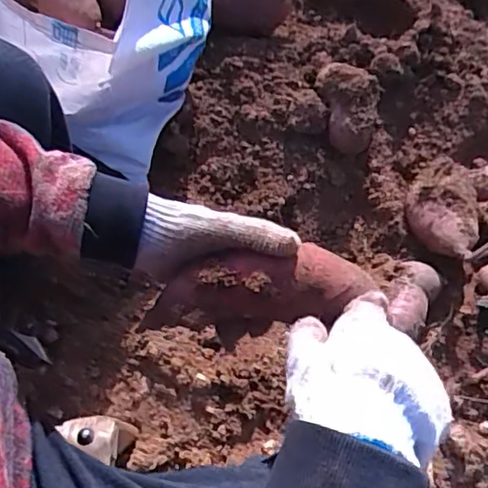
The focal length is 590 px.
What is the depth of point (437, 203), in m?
0.81
